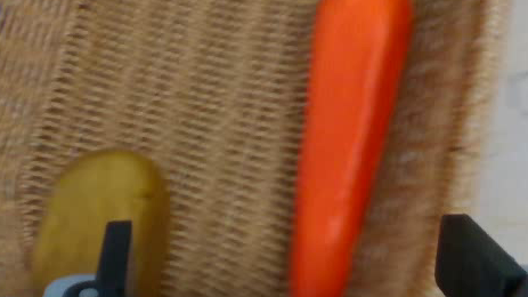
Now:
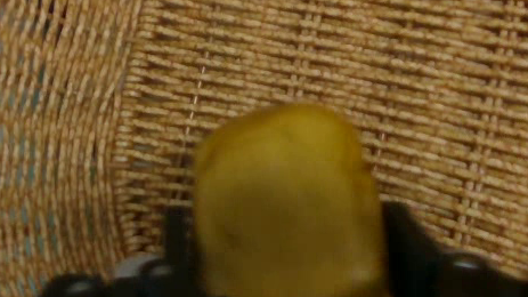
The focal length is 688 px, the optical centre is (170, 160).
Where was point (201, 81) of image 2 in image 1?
[76, 138]
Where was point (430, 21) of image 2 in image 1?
[210, 106]
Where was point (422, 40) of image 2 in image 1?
[205, 118]
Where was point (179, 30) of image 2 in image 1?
[65, 105]
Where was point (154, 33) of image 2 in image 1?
[50, 106]
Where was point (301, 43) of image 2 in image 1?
[137, 116]
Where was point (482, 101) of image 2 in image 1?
[238, 155]
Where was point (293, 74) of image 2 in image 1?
[131, 135]
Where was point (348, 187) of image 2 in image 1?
[130, 195]
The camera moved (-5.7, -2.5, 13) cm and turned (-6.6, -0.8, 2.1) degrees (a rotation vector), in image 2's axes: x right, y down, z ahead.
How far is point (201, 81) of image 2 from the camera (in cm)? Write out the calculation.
Match in image 1: (76, 138)
Lens distortion: small
Corrected for the turn = (76, 138) rotated by (6.6, 0.8, -2.1) degrees = (83, 61)
Parallax in x = 83 − 201 = -118 px
Pixels from centre = 83 − 170 = -87 px
Depth = (focal length × move right − pixels from centre × move ahead) ÷ parallax = (688 × (-5.7) − (-87) × 13) ÷ (-118) = (-3921.6 − (-1131)) ÷ (-118) = -2790.6 ÷ (-118) = 23.6 cm
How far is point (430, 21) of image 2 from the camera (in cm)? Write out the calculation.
Match in image 1: (210, 106)
Lens distortion: small
Corrected for the turn = (210, 106) rotated by (6.6, 0.8, -2.1) degrees = (217, 23)
Parallax in x = 217 − 430 = -213 px
Pixels from centre = 217 − 170 = 47 px
Depth = (focal length × move right − pixels from centre × move ahead) ÷ parallax = (688 × (-5.7) − 47 × 13) ÷ (-213) = (-3921.6 − 611) ÷ (-213) = -4532.6 ÷ (-213) = 21.3 cm
